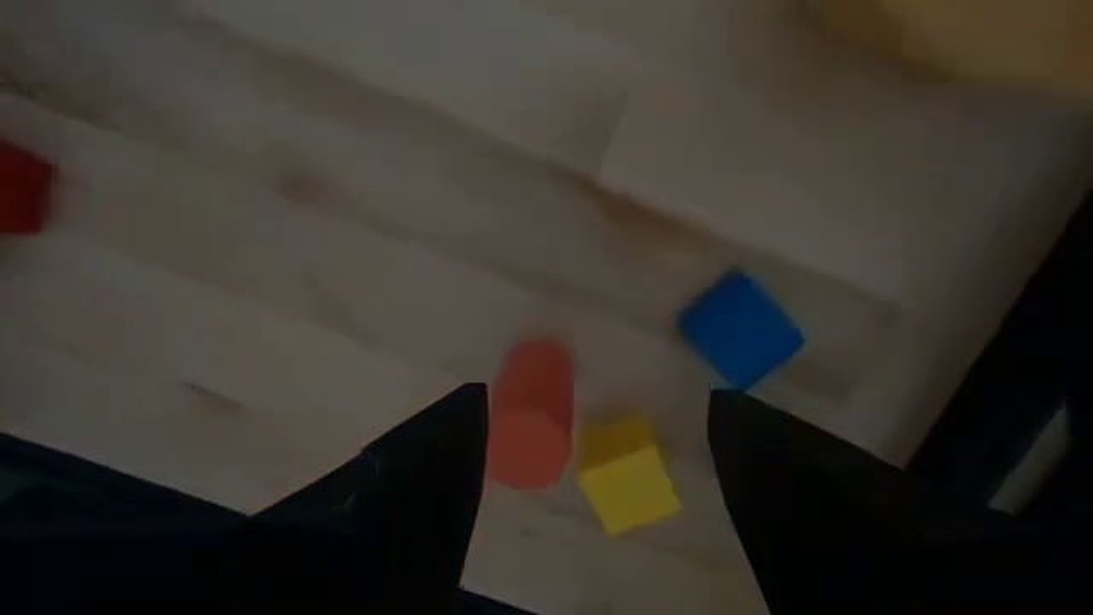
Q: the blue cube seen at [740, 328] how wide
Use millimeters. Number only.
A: 38
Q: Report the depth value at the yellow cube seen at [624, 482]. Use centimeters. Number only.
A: 21.1
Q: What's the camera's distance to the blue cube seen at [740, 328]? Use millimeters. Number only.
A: 199
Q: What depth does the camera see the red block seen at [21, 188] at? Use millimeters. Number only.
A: 206
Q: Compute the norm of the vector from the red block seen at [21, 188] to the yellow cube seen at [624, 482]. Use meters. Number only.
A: 0.252
